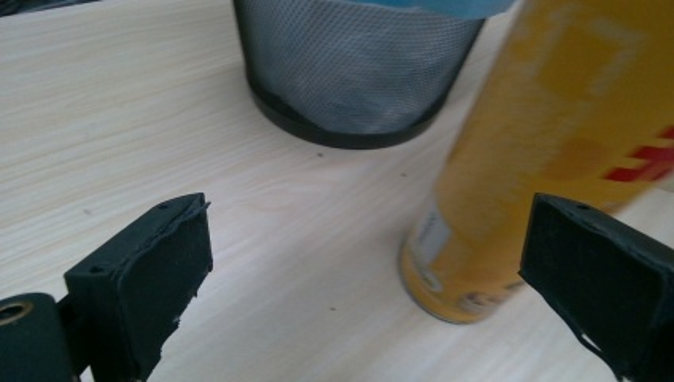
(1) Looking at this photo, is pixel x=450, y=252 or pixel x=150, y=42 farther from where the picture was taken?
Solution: pixel x=150, y=42
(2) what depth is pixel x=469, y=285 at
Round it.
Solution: 17 cm
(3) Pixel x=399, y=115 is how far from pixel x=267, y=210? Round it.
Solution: 12 cm
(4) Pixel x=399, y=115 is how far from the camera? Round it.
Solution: 27 cm
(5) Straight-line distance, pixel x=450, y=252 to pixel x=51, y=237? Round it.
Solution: 23 cm
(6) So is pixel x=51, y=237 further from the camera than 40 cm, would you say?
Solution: nope
